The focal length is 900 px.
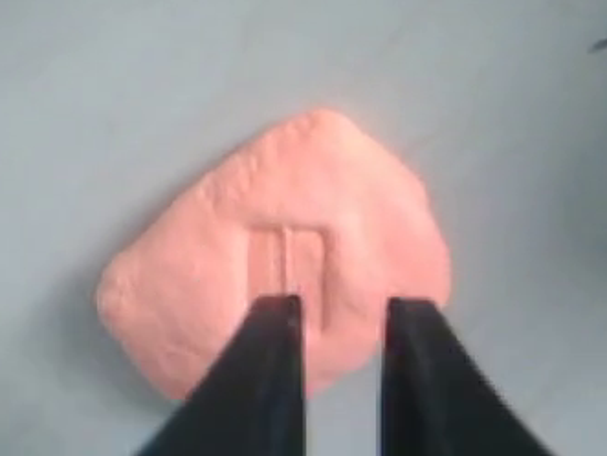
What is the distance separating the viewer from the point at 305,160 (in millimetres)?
155

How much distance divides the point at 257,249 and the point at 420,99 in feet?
0.129

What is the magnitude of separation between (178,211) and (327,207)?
26 millimetres

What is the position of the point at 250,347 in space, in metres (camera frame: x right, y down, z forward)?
(-0.006, 0.013, 0.101)

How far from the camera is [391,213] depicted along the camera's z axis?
0.156m

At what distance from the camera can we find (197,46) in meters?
0.157

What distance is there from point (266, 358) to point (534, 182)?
0.272 feet

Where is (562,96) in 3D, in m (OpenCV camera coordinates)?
(0.046, -0.024, 0.158)

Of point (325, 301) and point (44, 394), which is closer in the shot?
point (325, 301)

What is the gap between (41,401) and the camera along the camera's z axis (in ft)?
0.595

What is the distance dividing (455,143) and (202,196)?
0.046m

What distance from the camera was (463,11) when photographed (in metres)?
0.154

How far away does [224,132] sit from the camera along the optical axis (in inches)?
6.39

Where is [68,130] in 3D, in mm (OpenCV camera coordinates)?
(-42, -18, 163)

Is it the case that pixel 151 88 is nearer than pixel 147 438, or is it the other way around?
pixel 151 88

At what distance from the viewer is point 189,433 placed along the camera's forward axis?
8.5 centimetres

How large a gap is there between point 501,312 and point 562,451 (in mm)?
32

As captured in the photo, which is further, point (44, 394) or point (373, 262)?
point (44, 394)

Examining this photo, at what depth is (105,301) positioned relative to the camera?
0.538ft

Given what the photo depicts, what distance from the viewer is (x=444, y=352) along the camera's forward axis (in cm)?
10.1

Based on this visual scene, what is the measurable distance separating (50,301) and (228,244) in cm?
4.0
